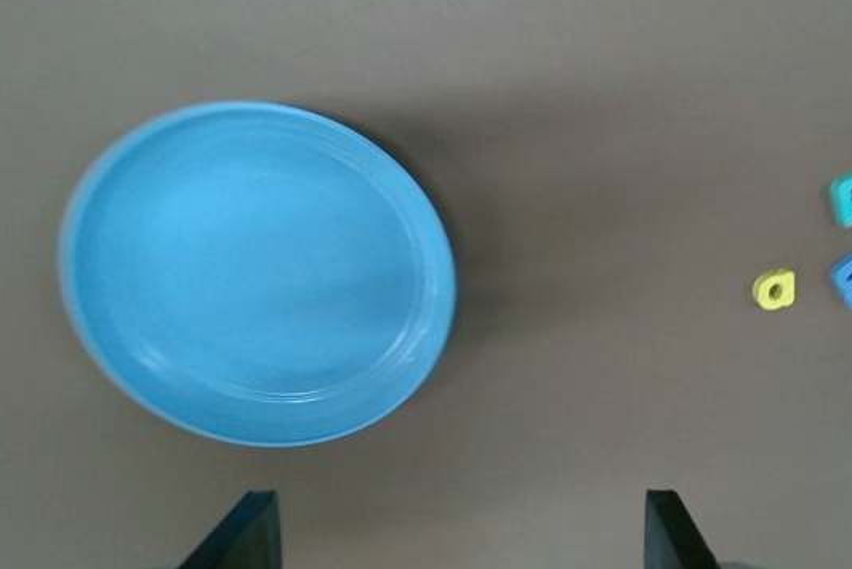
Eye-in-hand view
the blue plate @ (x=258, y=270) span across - 198 millimeters
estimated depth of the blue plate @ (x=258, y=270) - 343 millimeters
